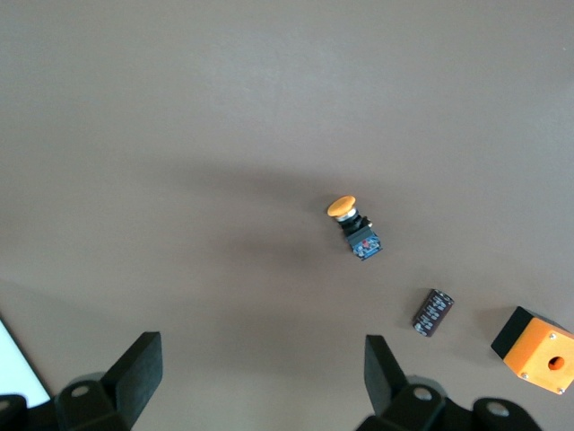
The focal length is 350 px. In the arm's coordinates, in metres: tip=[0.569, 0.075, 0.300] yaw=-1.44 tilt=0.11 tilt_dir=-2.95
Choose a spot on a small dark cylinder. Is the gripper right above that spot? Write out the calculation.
Small dark cylinder: at (431, 312)
Where the gripper would land: (276, 211)
Error right in the picture: about 0.211 m
Error up in the picture: about -0.140 m
Picture right, in the arm's axes = (cos(yaw), sin(yaw)) = (cos(-1.44), sin(-1.44)) = (0.130, -0.991)
Picture up, in the arm's axes = (-sin(yaw), cos(yaw)) = (0.991, 0.130)
Move = error right * picture right + error up * picture up = 0.211 * (0.130, -0.991) + (-0.140) * (0.991, 0.130) = (-0.111, -0.227) m
Goal = tip + move = (0.569, 0.075) + (-0.111, -0.227) = (0.458, -0.152) m
Distance to move = sqrt((-0.111)^2 + (-0.227)^2) = 0.253 m
Lined up (within 0.02 m)? 0.253 >= 0.02, so no
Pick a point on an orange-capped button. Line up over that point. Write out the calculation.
Orange-capped button: at (352, 223)
Where the gripper would land: (276, 211)
Error right in the picture: about 0.096 m
Error up in the picture: about -0.012 m
Picture right, in the arm's axes = (cos(yaw), sin(yaw)) = (cos(-1.44), sin(-1.44)) = (0.130, -0.991)
Picture up, in the arm's axes = (-sin(yaw), cos(yaw)) = (0.991, 0.130)
Move = error right * picture right + error up * picture up = 0.096 * (0.130, -0.991) + (-0.012) * (0.991, 0.130) = (0.001, -0.097) m
Goal = tip + move = (0.569, 0.075) + (0.001, -0.097) = (0.570, -0.022) m
Distance to move = sqrt(0.001^2 + (-0.097)^2) = 0.097 m
Lined up already (within 0.02 m)? 0.097 >= 0.02, so no
